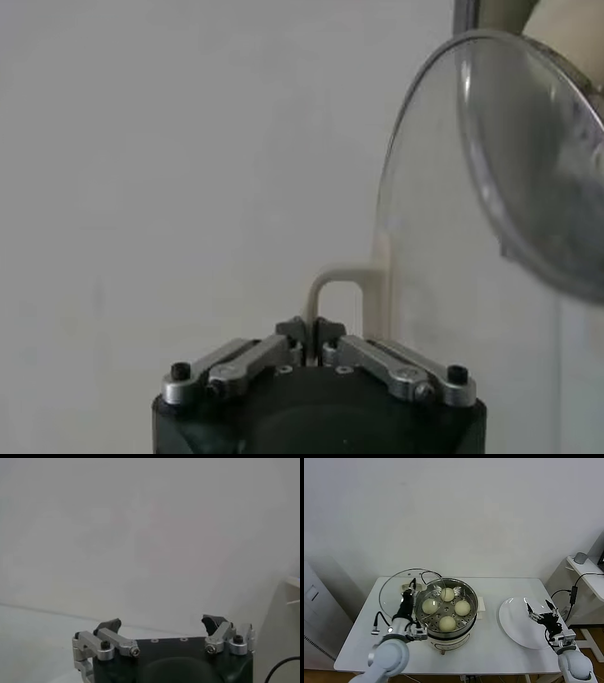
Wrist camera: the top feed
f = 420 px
- What's the camera depth reading for pixel (119, 194)? Roughly is fine.
- About 21 inches.
- From this vantage point, how far off is pixel (57, 357)? Roughly is fine.
- About 21 inches.
- Length of the straight line joining pixel (12, 425) and pixel (119, 194)? Roughly is fine.
- About 14 inches.
- Tell me if pixel (141, 173) is beyond 27 inches from the camera. Yes or no?
- No.
- Find the distance between pixel (12, 425) and the camera. Roughly is fine.
- About 21 inches.
- Length of the straight line joining pixel (332, 48) and pixel (104, 338)? Roughly is fine.
- About 19 inches.
- What is the direct line distance between pixel (141, 173) and pixel (57, 357)? Roughly is fine.
- About 11 inches.
